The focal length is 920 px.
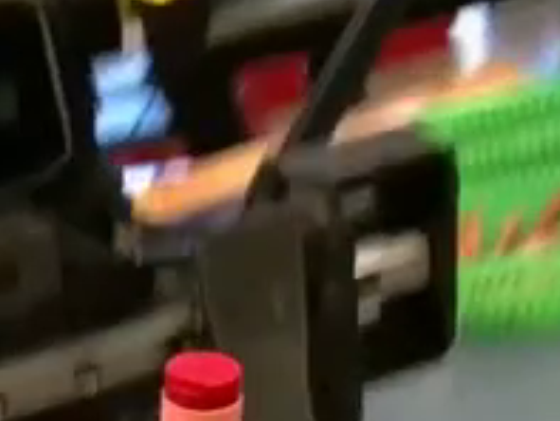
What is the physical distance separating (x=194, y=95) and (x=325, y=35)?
15.4 centimetres

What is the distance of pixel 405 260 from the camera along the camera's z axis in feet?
0.636

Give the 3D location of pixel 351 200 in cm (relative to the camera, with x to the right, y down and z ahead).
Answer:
(1.3, -0.2, 18.7)

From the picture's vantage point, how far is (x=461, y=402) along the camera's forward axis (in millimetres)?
453

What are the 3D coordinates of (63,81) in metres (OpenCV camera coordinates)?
(-0.041, -0.025, 0.174)

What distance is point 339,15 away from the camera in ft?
2.774

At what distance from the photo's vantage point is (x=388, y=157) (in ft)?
0.616

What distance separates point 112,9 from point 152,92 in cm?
78.8

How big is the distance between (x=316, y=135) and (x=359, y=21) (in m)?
0.070

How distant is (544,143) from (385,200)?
401 mm

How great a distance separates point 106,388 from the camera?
0.181m

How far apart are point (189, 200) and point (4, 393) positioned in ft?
1.738

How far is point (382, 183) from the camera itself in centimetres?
18.8

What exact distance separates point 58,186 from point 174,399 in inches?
4.16

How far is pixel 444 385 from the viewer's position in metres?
0.465

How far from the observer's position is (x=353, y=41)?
57.7 centimetres

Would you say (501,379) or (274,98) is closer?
(501,379)

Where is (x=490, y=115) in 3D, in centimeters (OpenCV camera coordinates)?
(11.4, -5.2, 56.8)

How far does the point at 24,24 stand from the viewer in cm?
16.3
